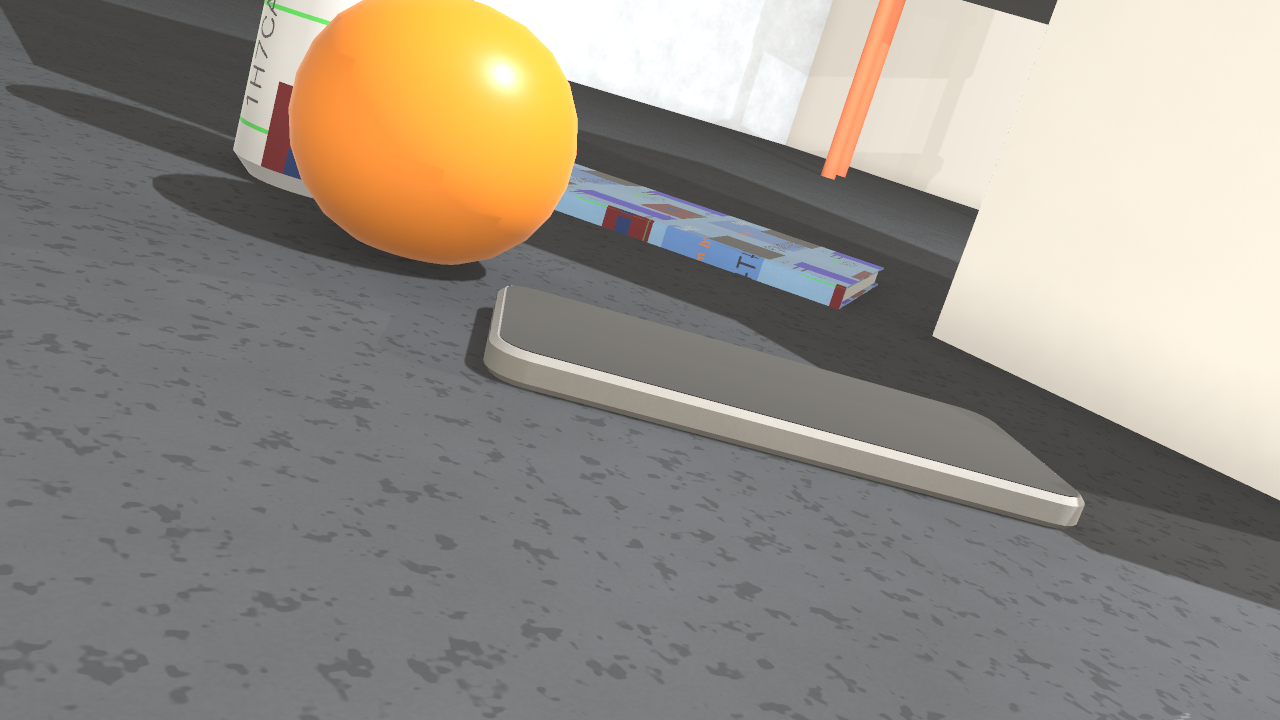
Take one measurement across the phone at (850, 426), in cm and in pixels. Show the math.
Physical span ≈ 14.4 cm
Opposite edges: (490, 328), (1072, 487)
Apparent span = √((1072 - 490)² + (487 - 328)²) = 603 px
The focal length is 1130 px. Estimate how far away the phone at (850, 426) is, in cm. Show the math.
Depth = focal length × physical span / apparent span = 1130 × 14.4 / 603 = 27.0 cm
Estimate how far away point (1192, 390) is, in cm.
40.9
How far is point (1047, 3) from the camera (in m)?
2.15
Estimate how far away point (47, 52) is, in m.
0.54
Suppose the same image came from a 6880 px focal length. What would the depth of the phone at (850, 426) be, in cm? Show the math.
Depth = focal length × physical span / apparent span = 6880 × 14.4 / 603 = 164.3 cm
